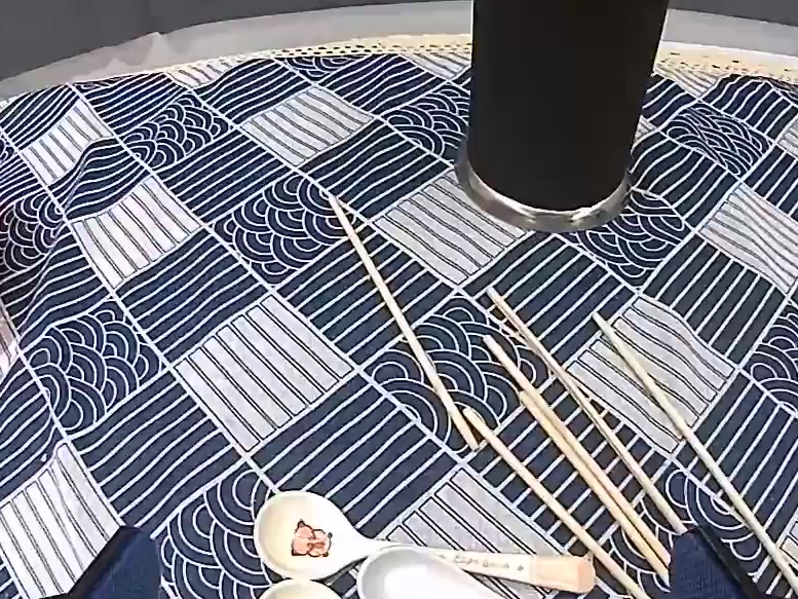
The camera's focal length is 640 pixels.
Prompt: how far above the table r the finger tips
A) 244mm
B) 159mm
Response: B

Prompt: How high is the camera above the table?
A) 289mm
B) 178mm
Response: A

